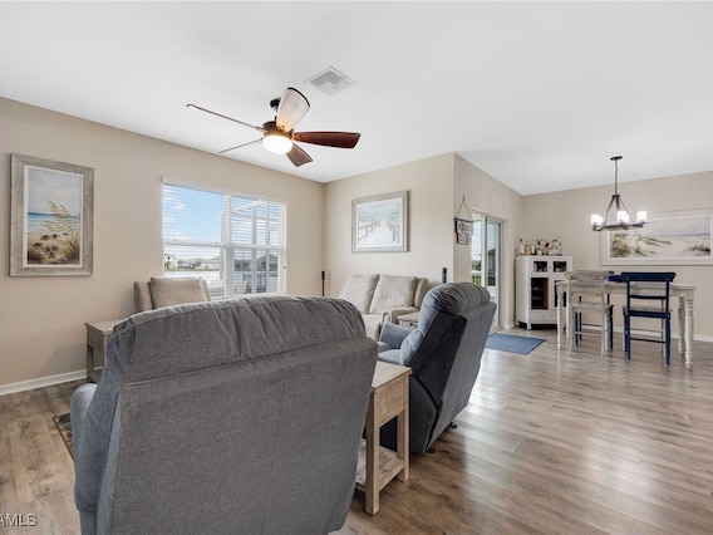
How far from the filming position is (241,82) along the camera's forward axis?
2754 millimetres

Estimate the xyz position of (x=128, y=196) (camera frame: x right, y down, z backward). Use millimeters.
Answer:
(-2432, -757, -3701)

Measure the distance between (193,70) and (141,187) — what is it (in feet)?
5.79

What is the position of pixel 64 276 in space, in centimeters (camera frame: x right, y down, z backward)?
(-278, 9, -330)

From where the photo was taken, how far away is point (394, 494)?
1752mm

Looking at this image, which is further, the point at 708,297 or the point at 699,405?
the point at 708,297

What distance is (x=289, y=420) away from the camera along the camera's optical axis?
1.04 meters

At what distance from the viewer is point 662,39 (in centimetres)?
228

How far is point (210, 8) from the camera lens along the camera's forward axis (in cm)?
198

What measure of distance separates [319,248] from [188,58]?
3.69 metres

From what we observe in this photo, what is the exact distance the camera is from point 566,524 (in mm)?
1563

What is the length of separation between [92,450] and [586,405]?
330 cm

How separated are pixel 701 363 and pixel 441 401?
4087mm

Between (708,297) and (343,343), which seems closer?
(343,343)

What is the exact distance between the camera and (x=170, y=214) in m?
4.09

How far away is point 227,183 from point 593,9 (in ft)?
13.2

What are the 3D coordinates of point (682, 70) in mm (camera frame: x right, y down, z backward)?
(2392, -1445, -2615)

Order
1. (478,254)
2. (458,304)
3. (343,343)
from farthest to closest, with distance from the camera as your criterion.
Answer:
(478,254)
(458,304)
(343,343)

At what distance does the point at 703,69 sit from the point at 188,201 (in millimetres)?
4935

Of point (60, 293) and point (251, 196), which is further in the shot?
point (251, 196)

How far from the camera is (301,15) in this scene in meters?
2.05

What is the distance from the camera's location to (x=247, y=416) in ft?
3.05

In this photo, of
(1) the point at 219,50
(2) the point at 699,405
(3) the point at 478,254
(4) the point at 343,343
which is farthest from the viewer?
(3) the point at 478,254
